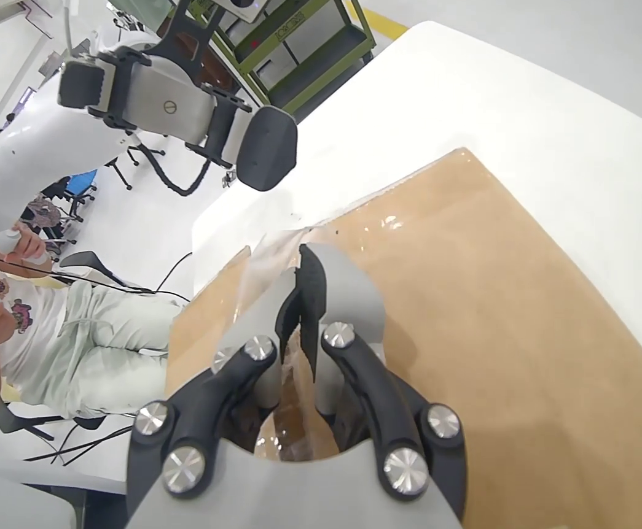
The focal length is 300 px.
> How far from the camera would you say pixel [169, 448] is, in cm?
~6.0 centimetres.
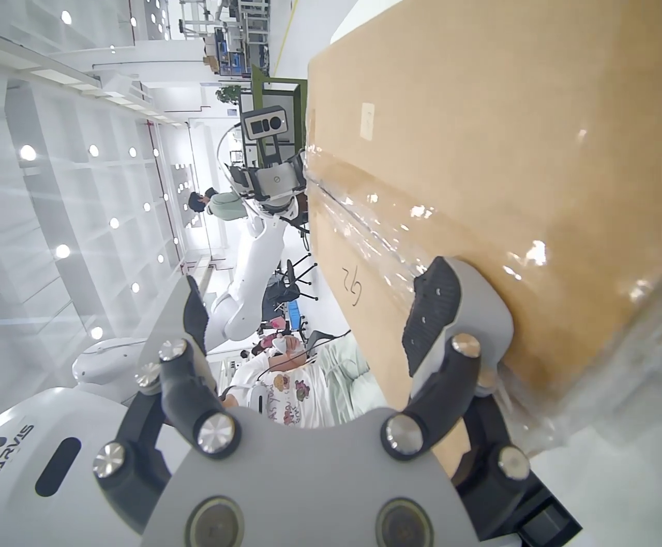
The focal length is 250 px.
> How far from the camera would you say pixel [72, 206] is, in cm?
~421.4 centimetres.
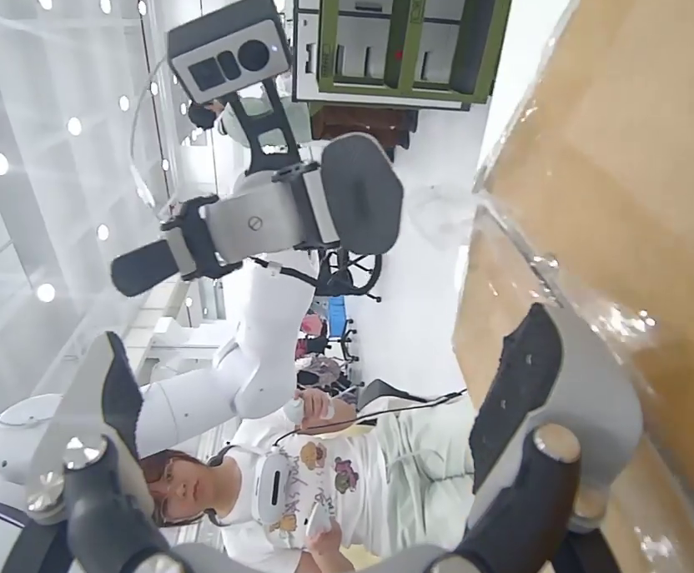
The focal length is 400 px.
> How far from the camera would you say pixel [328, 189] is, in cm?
~20.3 centimetres.
